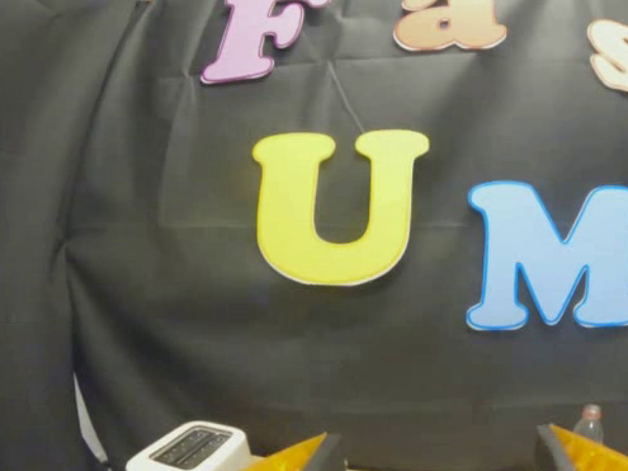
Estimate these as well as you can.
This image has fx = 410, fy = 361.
Along the camera's viewing axis, pixel (274, 248) is 28.3 inches out.
From where the picture was taken, pixel (227, 319) is about 28.9 inches away.
Of pixel (527, 243) and pixel (581, 469), the one farther from the camera is pixel (527, 243).
The camera's distance to pixel (242, 106) comes out to 31.2 inches.
Of pixel (586, 310) and pixel (190, 252), the one in front from the camera's view is pixel (586, 310).
